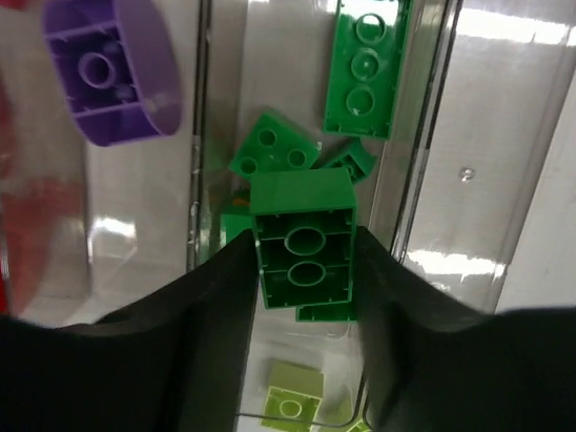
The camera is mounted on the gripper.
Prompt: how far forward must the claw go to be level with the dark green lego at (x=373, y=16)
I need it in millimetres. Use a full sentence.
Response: Moving straight along its axis, the tool tip reaches the level of the dark green lego at (x=373, y=16) after 88 millimetres.

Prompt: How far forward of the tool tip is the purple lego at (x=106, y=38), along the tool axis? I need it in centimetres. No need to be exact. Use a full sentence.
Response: Along the gripper's pointing direction, the purple lego at (x=106, y=38) lies ahead of the fingertips by 6 centimetres.

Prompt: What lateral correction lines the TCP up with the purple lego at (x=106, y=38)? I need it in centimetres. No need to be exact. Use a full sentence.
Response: To line the gripper up with the purple lego at (x=106, y=38), it needs to move 8 centimetres left.

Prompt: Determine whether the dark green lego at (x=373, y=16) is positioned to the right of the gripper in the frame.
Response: Yes

